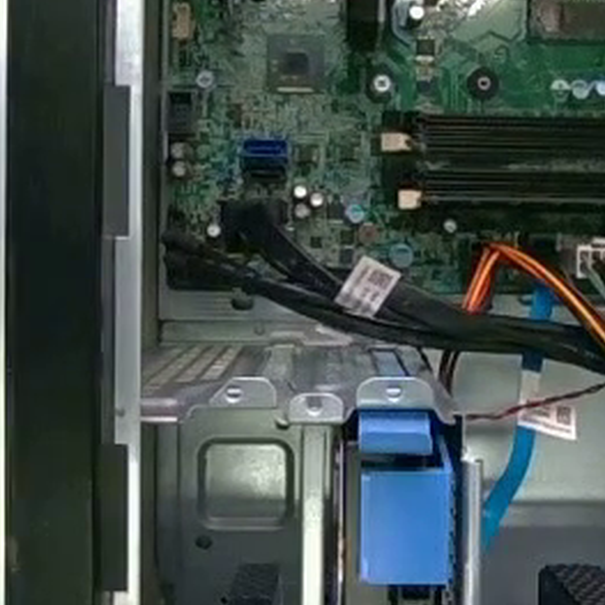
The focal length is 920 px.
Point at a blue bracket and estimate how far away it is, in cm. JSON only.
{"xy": [403, 530], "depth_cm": 20.8}
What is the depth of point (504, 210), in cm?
34.5
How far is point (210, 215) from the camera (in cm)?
34.1
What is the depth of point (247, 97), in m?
0.345
